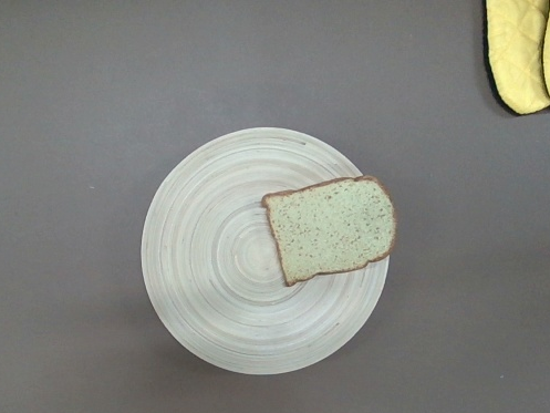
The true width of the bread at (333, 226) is 13.7 centimetres.
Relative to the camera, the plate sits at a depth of 54.6 centimetres.
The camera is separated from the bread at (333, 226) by 49.9 centimetres.
